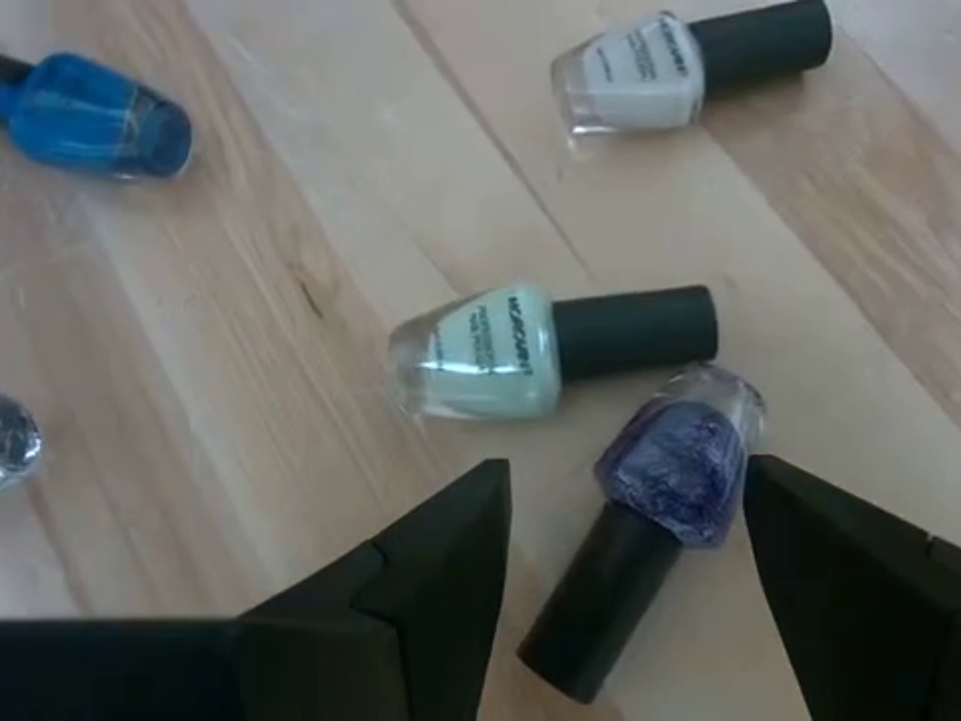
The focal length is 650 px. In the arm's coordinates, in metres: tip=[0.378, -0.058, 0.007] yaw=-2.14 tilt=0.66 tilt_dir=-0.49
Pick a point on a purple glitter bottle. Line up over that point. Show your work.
Purple glitter bottle: at (673, 463)
Where the gripper would land: (635, 486)
Error right in the image ≈ 0.007 m
Error up in the image ≈ 0.004 m
Image right, in the arm's axes = (cos(yaw), sin(yaw)) = (cos(-2.14), sin(-2.14)) = (-0.539, -0.842)
Image up, in the arm's axes = (-sin(yaw), cos(yaw)) = (0.842, -0.539)
Move = error right · image right + error up · image up = 0.007 · (-0.539, -0.842) + 0.004 · (0.842, -0.539) = (0.000, -0.008) m
Goal = tip + move = (0.378, -0.058) + (0.000, -0.008) = (0.378, -0.066) m
Distance to move = √(0.000² + (-0.008)²) = 0.008 m
Lined up already (within 0.02 m)? 0.008 < 0.02, so yes
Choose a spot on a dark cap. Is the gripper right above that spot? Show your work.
Dark cap: at (633, 331)
Where the gripper would land: (635, 486)
Error right in the image ≈ 0.000 m
Error up in the image ≈ 0.030 m
Image right, in the arm's axes = (cos(yaw), sin(yaw)) = (cos(-2.14), sin(-2.14)) = (-0.539, -0.842)
Image up, in the arm's axes = (-sin(yaw), cos(yaw)) = (0.842, -0.539)
Move = error right · image right + error up · image up = 0.000 · (-0.539, -0.842) + 0.030 · (0.842, -0.539) = (0.025, -0.016) m
Goal = tip + move = (0.378, -0.058) + (0.025, -0.016) = (0.403, -0.074) m
Distance to move = √(0.025² + (-0.016)²) = 0.030 m
Lined up (within 0.02 m)? 0.030 ≥ 0.02, so no
